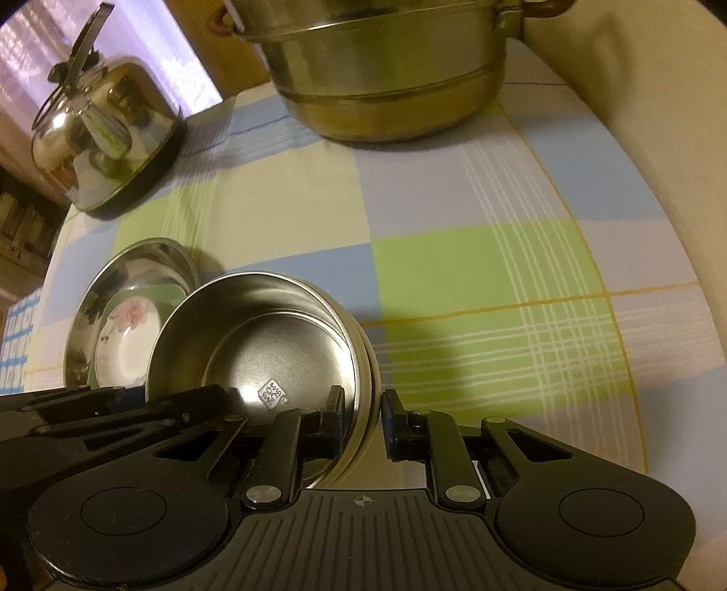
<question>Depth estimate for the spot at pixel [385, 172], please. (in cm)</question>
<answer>29.8 cm</answer>
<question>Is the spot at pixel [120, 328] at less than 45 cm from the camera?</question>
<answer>yes</answer>
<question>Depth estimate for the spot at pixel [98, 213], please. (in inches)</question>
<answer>14.8 in</answer>
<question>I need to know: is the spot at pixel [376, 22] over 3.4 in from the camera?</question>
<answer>yes</answer>
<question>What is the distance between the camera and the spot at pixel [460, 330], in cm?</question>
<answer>22.9 cm</answer>
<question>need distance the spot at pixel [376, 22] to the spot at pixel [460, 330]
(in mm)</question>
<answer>233 mm</answer>
